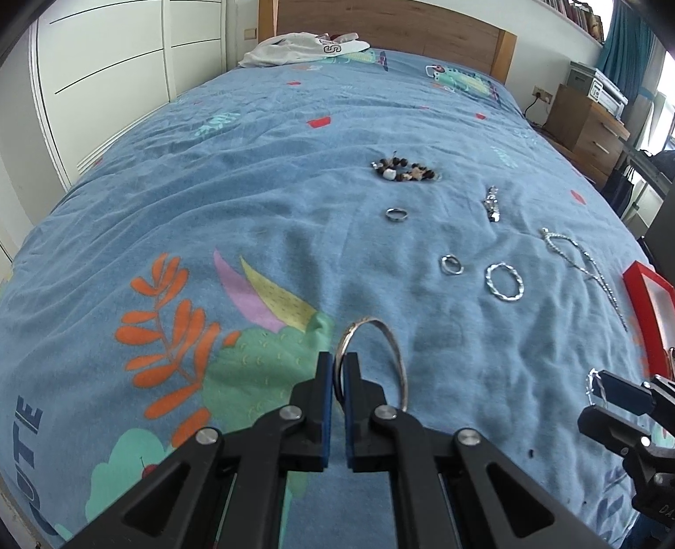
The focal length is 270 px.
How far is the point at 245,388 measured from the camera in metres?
0.15

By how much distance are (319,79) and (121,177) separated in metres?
0.65

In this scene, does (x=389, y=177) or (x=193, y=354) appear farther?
(x=389, y=177)

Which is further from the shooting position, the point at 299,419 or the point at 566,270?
the point at 566,270

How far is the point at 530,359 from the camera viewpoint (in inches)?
6.50

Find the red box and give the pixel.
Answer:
(659, 314)

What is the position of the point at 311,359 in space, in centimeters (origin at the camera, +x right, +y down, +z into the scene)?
(-1.6, 5.2, 16.0)

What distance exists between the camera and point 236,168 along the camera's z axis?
0.913 feet

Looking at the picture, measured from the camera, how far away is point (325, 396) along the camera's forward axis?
0.09 metres

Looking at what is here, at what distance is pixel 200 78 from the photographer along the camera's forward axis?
1120 millimetres

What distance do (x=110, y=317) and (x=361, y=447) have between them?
8.48 inches

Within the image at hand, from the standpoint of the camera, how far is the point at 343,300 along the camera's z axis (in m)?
0.19

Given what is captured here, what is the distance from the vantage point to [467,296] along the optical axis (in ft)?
0.65

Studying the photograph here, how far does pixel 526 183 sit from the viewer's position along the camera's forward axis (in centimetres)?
34.9

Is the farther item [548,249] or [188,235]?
[548,249]

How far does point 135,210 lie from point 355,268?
0.833 feet

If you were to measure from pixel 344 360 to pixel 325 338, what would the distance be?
56 mm

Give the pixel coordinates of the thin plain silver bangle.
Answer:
(378,358)

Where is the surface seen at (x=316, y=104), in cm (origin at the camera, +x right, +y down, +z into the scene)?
(-4.1, -32.8, 44.8)
